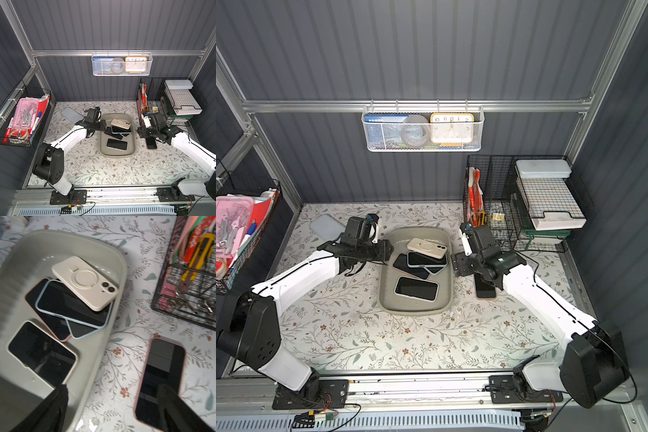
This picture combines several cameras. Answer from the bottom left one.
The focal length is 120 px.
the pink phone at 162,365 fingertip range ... 178 mm
